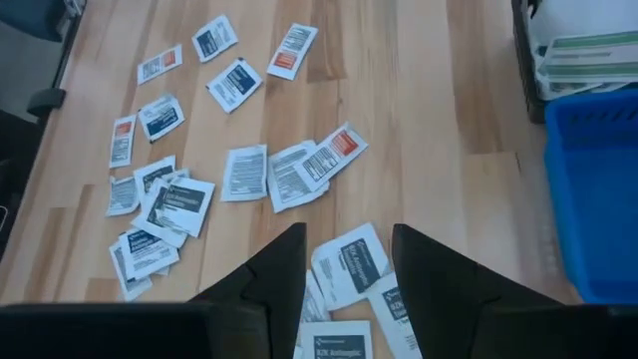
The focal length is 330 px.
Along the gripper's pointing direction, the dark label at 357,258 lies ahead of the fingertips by 0.11 metres.
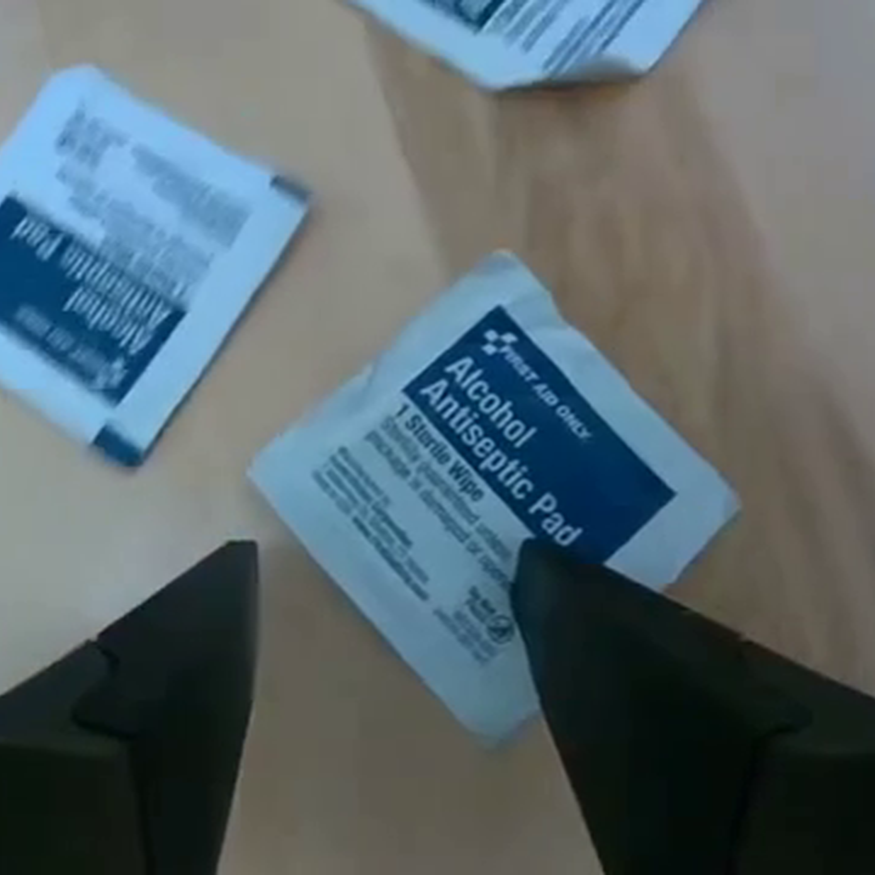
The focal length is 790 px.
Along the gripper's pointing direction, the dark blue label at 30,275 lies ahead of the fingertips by 0.01 metres.
